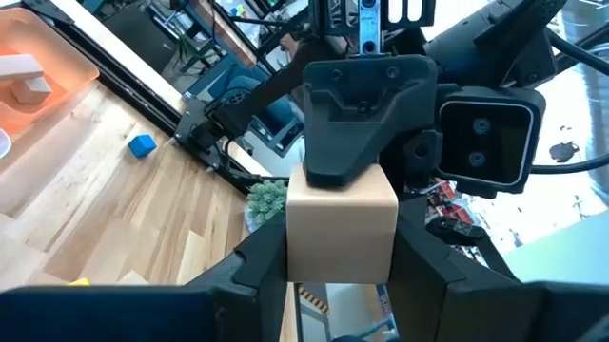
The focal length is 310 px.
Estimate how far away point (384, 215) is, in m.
0.087
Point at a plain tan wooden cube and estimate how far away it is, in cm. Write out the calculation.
Pixel: (341, 219)
Opposite edges: (287, 224), (395, 224)
Apparent size = 395 - 287 = 108 px
True size: about 3.1 cm
Distance = focal length * true size / apparent size = 310 * 3.1 / 108 = 8.9 cm
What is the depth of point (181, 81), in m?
2.299
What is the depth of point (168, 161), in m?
0.640
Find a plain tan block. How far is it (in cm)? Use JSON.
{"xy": [20, 66], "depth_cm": 42.2}
